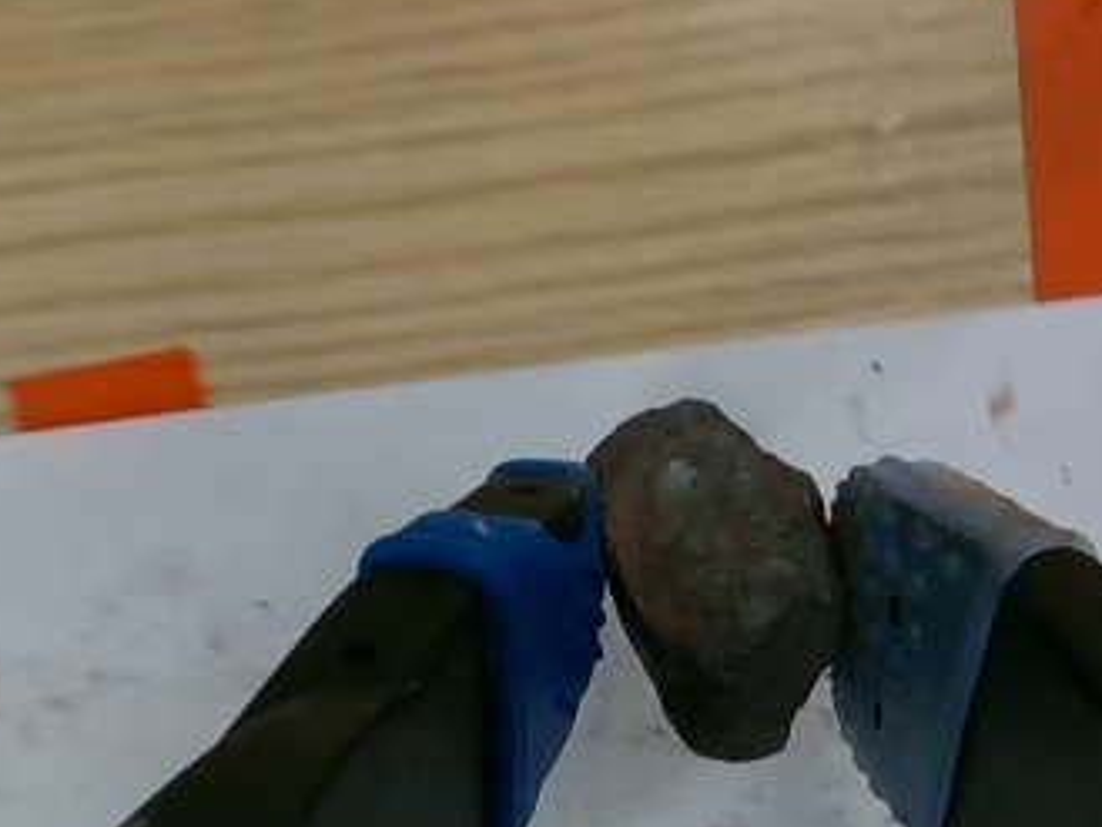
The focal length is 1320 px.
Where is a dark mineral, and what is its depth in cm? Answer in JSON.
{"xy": [718, 554], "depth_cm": 13.0}
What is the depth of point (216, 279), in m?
0.132
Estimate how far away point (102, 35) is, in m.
0.128
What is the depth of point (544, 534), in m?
0.124
